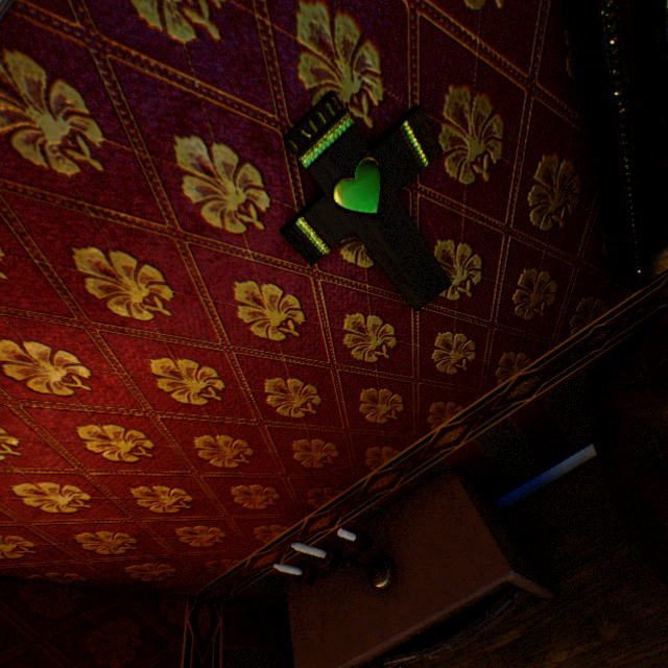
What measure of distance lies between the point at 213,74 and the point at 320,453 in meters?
1.32

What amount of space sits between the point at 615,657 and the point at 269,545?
1.81 meters

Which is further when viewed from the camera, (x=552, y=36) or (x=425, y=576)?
(x=425, y=576)

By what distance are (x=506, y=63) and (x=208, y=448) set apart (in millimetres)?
1471

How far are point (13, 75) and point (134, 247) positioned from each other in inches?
13.6

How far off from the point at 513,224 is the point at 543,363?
0.75m

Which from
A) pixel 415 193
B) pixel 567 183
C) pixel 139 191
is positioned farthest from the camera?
pixel 567 183

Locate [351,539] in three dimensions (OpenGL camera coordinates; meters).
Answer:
(0.07, -0.84, -1.38)

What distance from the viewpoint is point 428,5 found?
2.28 feet

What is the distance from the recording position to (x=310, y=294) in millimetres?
1007

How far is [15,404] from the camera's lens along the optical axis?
97cm

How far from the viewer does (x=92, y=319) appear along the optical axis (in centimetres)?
89

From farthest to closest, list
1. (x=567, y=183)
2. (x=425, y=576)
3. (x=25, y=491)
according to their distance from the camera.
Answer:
(x=425, y=576) → (x=25, y=491) → (x=567, y=183)

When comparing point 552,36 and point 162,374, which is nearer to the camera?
point 552,36

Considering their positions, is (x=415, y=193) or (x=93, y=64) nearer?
(x=93, y=64)

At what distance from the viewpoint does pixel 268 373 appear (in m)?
1.13

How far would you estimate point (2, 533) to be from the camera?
49.3 inches

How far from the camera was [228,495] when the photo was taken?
1.46 m

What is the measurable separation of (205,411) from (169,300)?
1.45ft

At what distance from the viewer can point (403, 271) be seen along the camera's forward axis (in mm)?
995

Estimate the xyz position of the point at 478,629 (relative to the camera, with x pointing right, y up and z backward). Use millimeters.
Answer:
(757, -1550, -1750)

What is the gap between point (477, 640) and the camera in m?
1.99

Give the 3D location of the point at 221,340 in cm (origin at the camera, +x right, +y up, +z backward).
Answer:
(-34, -2, -102)
